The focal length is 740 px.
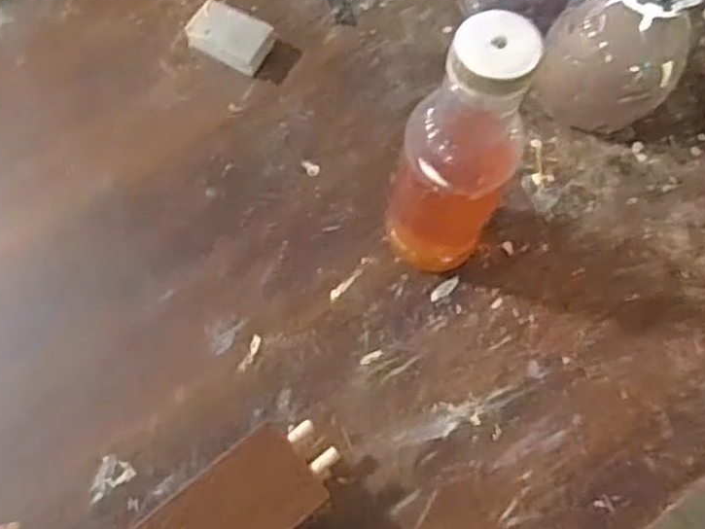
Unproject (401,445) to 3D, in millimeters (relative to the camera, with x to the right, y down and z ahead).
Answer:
(29, 112, 472)

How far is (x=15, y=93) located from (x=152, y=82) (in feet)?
0.348

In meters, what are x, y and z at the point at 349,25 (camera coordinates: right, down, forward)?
(-0.003, -0.190, 0.580)

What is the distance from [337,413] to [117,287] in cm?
17.3

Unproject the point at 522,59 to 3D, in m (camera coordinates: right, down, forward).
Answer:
(0.075, -0.092, 0.337)

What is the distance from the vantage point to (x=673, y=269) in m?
0.526

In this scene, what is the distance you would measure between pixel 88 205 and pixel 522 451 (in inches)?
13.29

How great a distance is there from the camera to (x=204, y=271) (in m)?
0.503

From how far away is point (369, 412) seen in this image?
47.6cm

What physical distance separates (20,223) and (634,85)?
1.432 ft

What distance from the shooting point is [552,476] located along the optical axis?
1.548ft

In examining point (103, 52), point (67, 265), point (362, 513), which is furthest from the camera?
point (103, 52)

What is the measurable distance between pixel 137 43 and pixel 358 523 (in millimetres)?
388

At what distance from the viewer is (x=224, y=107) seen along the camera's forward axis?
0.546 metres

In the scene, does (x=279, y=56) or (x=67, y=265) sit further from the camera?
(x=279, y=56)

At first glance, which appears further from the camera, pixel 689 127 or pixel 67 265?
pixel 689 127

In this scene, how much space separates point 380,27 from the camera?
1.896 feet

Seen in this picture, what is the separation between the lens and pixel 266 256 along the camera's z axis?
1.675ft

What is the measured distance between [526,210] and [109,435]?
321mm

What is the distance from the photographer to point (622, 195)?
1.774ft

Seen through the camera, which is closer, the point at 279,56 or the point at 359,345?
the point at 359,345

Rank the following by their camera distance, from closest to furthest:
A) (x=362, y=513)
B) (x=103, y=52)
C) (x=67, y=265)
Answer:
(x=362, y=513), (x=67, y=265), (x=103, y=52)

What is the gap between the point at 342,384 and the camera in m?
0.481
